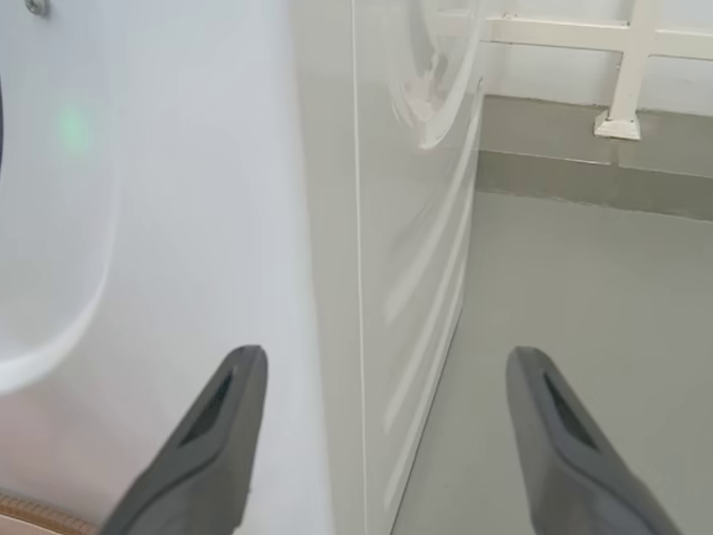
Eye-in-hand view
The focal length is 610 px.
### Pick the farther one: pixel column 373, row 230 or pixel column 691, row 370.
Pixel column 691, row 370.

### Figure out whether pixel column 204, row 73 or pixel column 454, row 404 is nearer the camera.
Pixel column 204, row 73.

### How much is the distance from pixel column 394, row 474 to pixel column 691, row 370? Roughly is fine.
Around 435 mm.

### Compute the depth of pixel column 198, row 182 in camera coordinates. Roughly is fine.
Around 214 mm.

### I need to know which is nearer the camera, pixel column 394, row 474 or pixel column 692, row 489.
Pixel column 394, row 474.

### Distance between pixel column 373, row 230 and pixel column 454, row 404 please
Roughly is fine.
Around 418 mm.

